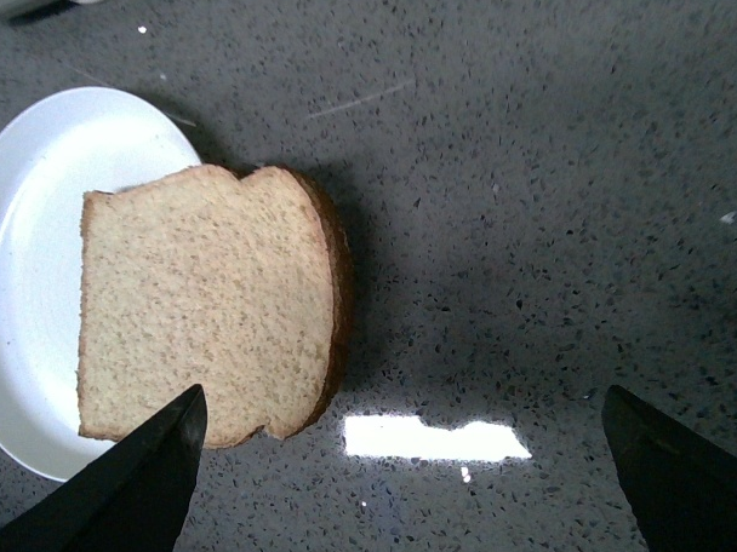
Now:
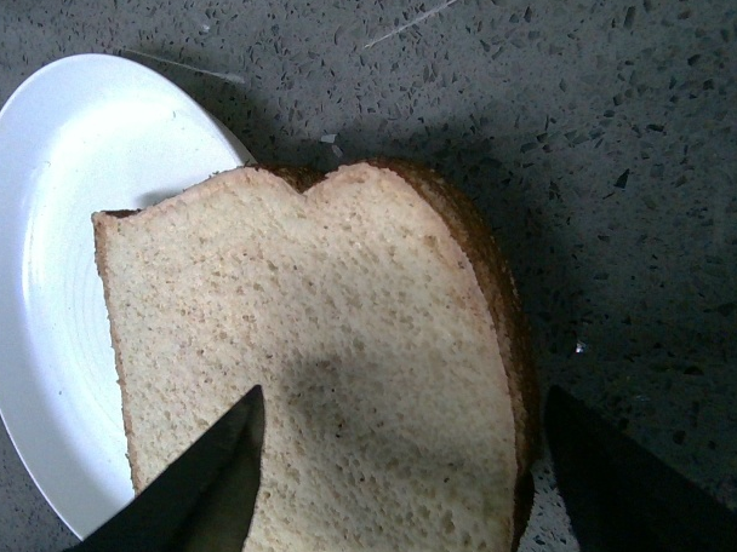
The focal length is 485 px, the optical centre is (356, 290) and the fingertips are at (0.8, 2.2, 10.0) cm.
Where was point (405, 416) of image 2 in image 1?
[280, 307]
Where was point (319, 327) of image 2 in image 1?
[238, 259]
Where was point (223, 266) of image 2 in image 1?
[183, 224]
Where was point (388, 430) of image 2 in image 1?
[270, 317]
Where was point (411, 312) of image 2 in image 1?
[290, 248]
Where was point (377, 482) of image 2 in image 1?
[260, 349]
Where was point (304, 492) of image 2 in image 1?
[215, 365]
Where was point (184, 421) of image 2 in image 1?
[133, 336]
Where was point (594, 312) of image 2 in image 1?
[399, 276]
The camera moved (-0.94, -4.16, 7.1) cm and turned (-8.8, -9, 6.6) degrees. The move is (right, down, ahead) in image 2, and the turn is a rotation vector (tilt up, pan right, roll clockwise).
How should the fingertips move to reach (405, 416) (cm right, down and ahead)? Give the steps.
Same point in image 1: (280, 307)
Lens distortion: small
With the camera's turn undone = (280, 307) rotated by (8.8, 9, -6.6) degrees = (355, 237)
Shift in y = 237 - 416 = -179 px
Pixels from centre = 237 - 290 = -53 px
Depth = (focal length * move down - pixels from centre * move ahead) / shift = (485 * (-4.16) - (-53) * 7.1) / (-179) = (-2017.6 - (-376.3)) / (-179) = -1641.3 / (-179) = 9.2 cm
Right of the camera = (x - centre x) * depth / focal length = (405 - 356) * 9.2 / 485 = 0.9 cm
Down from the camera = (y - centre y) * depth / focal length = (416 - 290) * 9.2 / 485 = 2.4 cm
Offset = (right, down, depth) - fingertips = (0.9, 2.4, 9.2) - (0.8, 2.2, 10.0) = (0.1, 0.2, -0.8) cm
Is that point where the fingertips would close? yes
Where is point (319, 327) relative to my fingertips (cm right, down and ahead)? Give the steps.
Same point in image 1: (238, 259)
Lens distortion: small
With the camera's turn undone = (238, 259) rotated by (8.8, 9, -6.6) degrees = (308, 194)
Shift in y = 194 - 327 = -133 px
Pixels from centre = 194 - 290 = -96 px
Depth = (focal length * move down - pixels from centre * move ahead) / shift = (485 * (-4.16) - (-96) * 7.1) / (-133) = (-2017.6 - (-681.6)) / (-133) = -1336 / (-133) = 10.0 cm
Right of the camera = (x - centre x) * depth / focal length = (319 - 356) * 10.0 / 485 = -0.8 cm
Down from the camera = (y - centre y) * depth / focal length = (327 - 290) * 10.0 / 485 = 0.8 cm
Offset = (right, down, depth) - fingertips = (-0.8, 0.8, 10.0) - (0.8, 2.2, 10.0) = (-1.6, -1.4, 0.0) cm
Is that point where the fingertips would close? maybe
